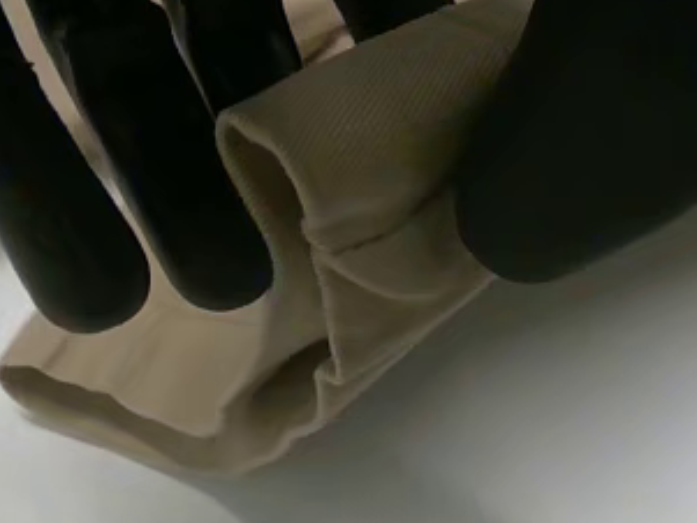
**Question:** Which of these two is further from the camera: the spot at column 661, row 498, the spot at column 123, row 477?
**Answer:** the spot at column 123, row 477

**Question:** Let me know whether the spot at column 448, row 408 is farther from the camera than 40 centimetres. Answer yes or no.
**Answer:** no

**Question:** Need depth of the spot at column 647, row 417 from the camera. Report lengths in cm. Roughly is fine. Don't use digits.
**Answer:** twenty-four centimetres

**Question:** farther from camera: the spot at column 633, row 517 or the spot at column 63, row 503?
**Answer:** the spot at column 63, row 503

